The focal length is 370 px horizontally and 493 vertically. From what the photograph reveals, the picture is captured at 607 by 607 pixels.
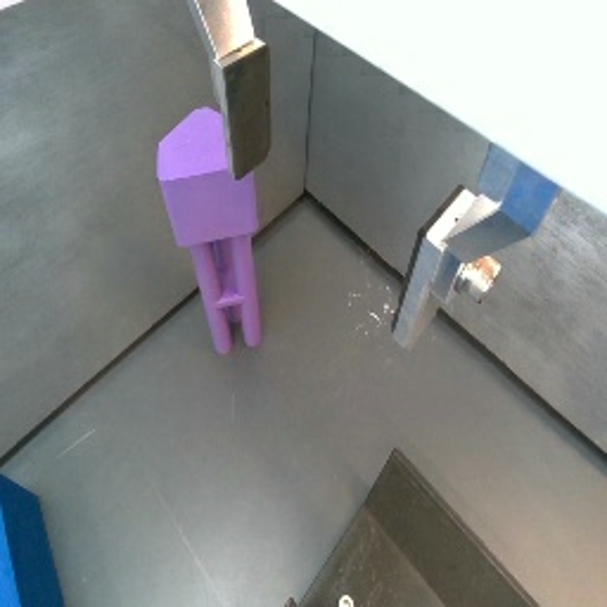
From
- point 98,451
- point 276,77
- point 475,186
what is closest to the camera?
point 98,451

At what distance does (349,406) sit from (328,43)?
0.29 m

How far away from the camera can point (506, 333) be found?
30.6 cm

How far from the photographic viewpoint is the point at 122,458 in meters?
0.29

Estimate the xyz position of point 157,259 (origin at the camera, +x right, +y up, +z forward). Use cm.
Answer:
(-12.4, 3.1, 33.1)

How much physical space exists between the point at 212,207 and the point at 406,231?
0.661ft

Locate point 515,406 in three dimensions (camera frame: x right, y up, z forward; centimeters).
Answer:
(18.0, -6.2, 30.2)

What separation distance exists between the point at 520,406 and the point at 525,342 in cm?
4.0

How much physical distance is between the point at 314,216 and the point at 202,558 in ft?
0.87

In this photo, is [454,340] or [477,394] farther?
[454,340]

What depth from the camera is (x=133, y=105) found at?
0.32m

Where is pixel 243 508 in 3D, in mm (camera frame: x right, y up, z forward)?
(-39, -110, 269)

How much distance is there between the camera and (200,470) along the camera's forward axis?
28.1cm

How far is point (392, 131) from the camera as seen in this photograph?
1.178ft

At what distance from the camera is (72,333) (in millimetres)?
299

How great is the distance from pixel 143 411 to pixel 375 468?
18.9cm

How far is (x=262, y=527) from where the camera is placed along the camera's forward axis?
0.26 meters

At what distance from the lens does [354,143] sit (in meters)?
0.38

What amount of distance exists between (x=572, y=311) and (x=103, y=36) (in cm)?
40.9

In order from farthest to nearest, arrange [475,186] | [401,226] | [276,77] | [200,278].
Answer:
[276,77] → [401,226] → [475,186] → [200,278]

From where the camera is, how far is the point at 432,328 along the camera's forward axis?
13.25 inches

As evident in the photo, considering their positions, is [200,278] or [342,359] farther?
[342,359]

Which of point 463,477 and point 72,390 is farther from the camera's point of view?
point 72,390
